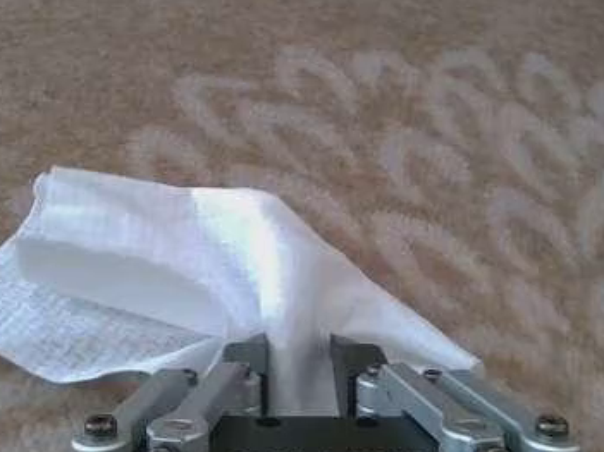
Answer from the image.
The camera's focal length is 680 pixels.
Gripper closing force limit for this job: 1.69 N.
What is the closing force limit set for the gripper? 1.69 N
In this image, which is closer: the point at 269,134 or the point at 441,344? the point at 441,344
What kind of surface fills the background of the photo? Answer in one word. Carpet
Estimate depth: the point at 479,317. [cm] approximately 25.0 cm
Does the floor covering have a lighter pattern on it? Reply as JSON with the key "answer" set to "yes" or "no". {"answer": "yes"}
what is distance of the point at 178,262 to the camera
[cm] approximately 22.1 cm
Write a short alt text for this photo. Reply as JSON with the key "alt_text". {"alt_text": "A robot gripper at a piece of thin white fabric above a brown patterned carpet"}
